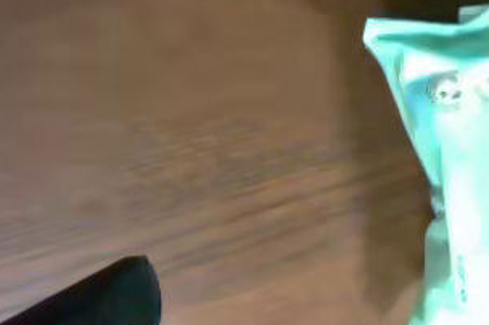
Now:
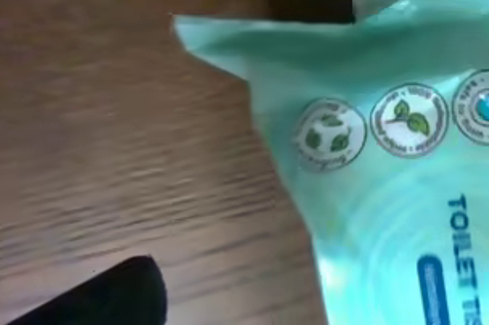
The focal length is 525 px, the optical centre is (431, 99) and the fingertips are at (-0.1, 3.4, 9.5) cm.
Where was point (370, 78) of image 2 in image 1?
[472, 56]
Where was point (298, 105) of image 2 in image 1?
[432, 71]
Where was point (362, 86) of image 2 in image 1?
[466, 61]
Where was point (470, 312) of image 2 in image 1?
out of view
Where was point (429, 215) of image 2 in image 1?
out of view
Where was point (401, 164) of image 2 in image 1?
out of view
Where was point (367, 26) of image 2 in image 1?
[467, 27]
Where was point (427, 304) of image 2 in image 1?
out of view
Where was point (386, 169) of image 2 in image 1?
[482, 110]
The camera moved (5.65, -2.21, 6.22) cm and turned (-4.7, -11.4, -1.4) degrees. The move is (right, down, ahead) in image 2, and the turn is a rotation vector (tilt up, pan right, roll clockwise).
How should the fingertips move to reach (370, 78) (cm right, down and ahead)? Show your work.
In image 1: (472, 56)
Lens distortion: small
Corrected for the turn = (472, 56) rotated by (4.7, 11.4, 1.4) degrees = (583, 12)
Disparity in x = 583 - 370 = 213 px
Pixels from centre = 583 - 431 = 152 px
Depth = (focal length * move right - pixels from centre * move ahead) / disparity = (525 * 5.65 - 152 * 6.22) / 213 = (2966.25 - 945.44) / 213 = 2020.81 / 213 = 9.5 cm
Right of the camera = (x - centre x) * depth / focal length = (370 - 431) * 9.5 / 525 = -1.1 cm
Down from the camera = (y - centre y) * depth / focal length = (78 - 99) * 9.5 / 525 = -0.4 cm
Offset = (right, down, depth) - fingertips = (-1.1, -0.4, 9.5) - (-0.1, 3.4, 9.5) = (-1.0, -3.8, 0.0) cm
Between the fingers? no
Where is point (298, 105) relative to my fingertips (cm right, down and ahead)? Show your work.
In image 1: (432, 71)
Lens distortion: small
Corrected for the turn = (432, 71) rotated by (4.7, 11.4, 1.4) degrees = (540, 28)
Disparity in x = 540 - 298 = 242 px
Pixels from centre = 540 - 431 = 109 px
Depth = (focal length * move right - pixels from centre * move ahead) / disparity = (525 * 5.65 - 109 * 6.22) / 242 = (2966.25 - 677.98) / 242 = 2288.27 / 242 = 9.5 cm
Right of the camera = (x - centre x) * depth / focal length = (298 - 431) * 9.5 / 525 = -2.4 cm
Down from the camera = (y - centre y) * depth / focal length = (105 - 99) * 9.5 / 525 = 0.1 cm
Offset = (right, down, depth) - fingertips = (-2.4, 0.1, 9.5) - (-0.1, 3.4, 9.5) = (-2.3, -3.3, 0.0) cm
Between the fingers? no
